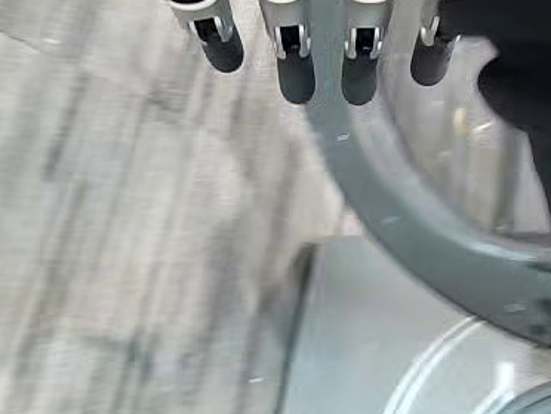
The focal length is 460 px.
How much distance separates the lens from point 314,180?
68.8 centimetres

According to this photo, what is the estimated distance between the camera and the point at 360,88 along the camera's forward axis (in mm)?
170

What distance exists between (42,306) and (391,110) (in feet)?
1.23

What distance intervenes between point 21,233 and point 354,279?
34.6 cm

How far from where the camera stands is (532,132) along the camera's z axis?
0.06 meters

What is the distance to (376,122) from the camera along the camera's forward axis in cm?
34.1

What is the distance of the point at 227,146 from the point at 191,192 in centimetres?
7.8

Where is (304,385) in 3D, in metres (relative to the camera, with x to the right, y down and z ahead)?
(0.035, 0.208, 0.562)

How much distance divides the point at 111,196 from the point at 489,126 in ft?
1.27

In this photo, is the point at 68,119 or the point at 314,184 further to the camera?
the point at 314,184

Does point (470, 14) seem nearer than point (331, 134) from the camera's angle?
Yes

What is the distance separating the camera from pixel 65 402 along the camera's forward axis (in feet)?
1.61

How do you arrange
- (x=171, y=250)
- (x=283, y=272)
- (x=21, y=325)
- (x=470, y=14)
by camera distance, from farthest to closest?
1. (x=283, y=272)
2. (x=171, y=250)
3. (x=21, y=325)
4. (x=470, y=14)

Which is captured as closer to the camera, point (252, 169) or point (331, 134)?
point (331, 134)

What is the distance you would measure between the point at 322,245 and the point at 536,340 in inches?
11.60

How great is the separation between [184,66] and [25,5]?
0.539ft

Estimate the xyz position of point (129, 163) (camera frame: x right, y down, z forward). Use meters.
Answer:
(-0.157, -0.048, 0.529)

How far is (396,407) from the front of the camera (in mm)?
465

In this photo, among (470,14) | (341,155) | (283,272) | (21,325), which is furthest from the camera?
(283,272)

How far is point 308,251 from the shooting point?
0.68 meters

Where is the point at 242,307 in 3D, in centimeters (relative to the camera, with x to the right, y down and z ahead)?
(-4.1, 12.6, 60.6)

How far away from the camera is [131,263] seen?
52.7 centimetres

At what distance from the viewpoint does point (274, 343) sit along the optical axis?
633 millimetres
